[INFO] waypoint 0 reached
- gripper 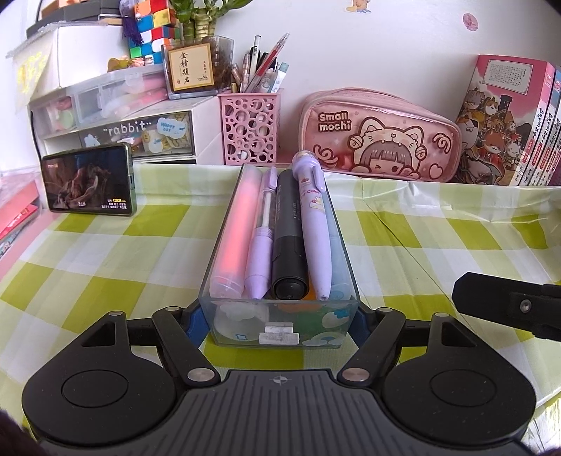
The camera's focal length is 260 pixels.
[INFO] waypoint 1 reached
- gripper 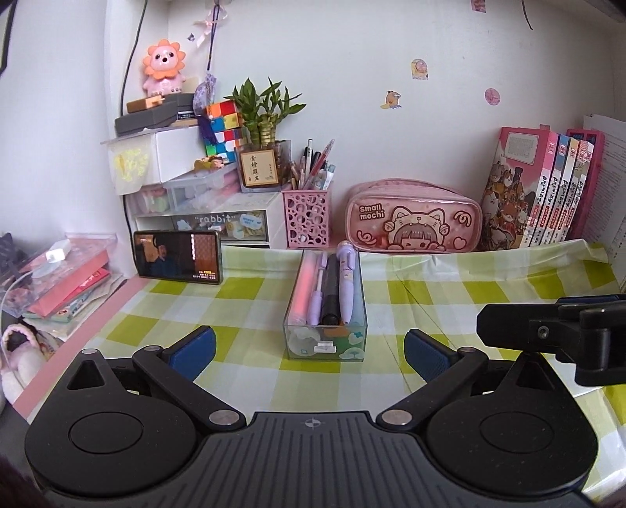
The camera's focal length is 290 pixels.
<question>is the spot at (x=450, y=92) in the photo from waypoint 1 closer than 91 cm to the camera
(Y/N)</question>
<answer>Y</answer>
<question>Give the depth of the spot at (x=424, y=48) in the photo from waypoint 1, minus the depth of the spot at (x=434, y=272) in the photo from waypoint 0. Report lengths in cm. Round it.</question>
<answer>18 cm</answer>
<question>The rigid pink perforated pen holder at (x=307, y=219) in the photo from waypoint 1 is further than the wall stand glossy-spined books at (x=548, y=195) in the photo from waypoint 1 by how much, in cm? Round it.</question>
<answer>18 cm</answer>
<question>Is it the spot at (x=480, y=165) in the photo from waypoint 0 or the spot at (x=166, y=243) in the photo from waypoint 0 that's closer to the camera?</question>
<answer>The spot at (x=166, y=243) in the photo from waypoint 0</answer>
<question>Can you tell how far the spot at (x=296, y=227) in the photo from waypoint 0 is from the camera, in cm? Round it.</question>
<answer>15 cm</answer>
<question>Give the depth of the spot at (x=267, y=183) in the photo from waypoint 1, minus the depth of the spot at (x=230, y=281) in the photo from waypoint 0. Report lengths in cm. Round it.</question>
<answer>33 cm</answer>
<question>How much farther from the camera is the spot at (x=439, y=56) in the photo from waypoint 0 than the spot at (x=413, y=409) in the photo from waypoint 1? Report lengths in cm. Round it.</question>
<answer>21 cm</answer>
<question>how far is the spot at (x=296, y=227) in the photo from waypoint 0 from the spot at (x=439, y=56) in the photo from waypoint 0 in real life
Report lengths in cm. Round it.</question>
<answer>38 cm</answer>
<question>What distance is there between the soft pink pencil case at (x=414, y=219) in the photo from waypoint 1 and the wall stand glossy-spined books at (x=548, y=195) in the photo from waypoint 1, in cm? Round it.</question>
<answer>21 cm</answer>
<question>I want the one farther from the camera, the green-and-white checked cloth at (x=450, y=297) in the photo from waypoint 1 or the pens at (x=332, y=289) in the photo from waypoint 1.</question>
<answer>The green-and-white checked cloth</answer>
